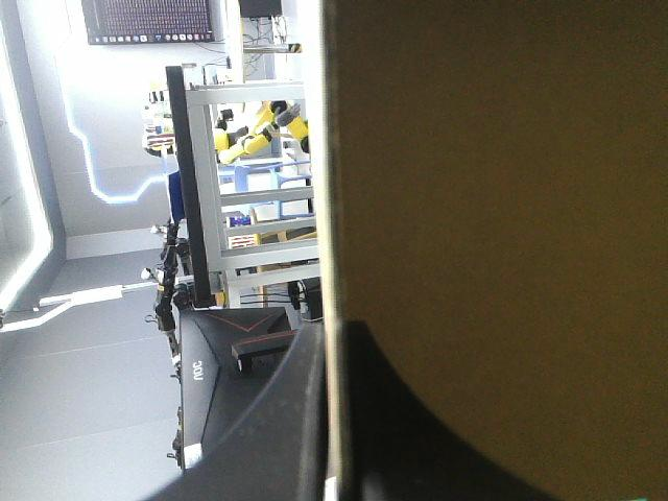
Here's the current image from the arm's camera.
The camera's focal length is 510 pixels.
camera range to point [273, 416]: 0.08 metres
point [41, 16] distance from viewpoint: 4.94 metres
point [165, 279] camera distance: 1.94 metres
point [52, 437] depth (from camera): 3.54 metres
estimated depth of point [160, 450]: 3.50 metres
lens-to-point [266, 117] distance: 3.32 metres
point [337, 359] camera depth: 0.10 metres
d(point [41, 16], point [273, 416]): 5.93 metres
